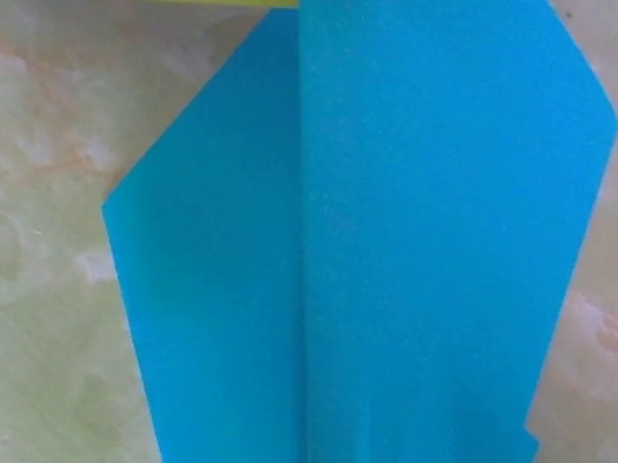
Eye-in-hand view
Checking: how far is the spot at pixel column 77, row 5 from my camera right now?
about 15.0 centimetres
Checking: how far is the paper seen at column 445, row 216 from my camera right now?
about 14.5 centimetres
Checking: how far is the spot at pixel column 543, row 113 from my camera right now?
about 17.0 centimetres
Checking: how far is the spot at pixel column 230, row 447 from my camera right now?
about 11.2 centimetres
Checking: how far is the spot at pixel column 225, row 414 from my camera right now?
about 11.4 centimetres
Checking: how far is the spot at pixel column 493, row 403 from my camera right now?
about 12.9 centimetres
